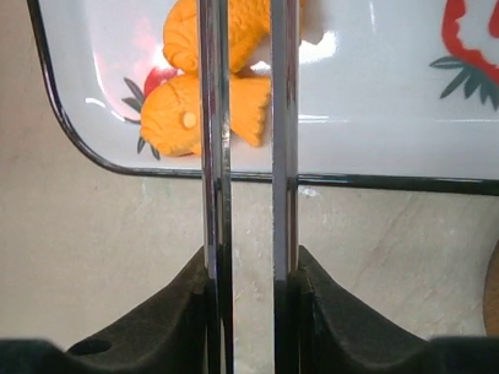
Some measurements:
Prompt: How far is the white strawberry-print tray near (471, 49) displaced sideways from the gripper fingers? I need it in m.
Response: right: 0.074 m

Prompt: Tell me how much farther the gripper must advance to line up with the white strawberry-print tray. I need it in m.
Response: 0.061 m

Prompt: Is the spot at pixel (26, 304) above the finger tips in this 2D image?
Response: no

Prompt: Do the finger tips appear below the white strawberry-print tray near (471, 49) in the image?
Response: yes

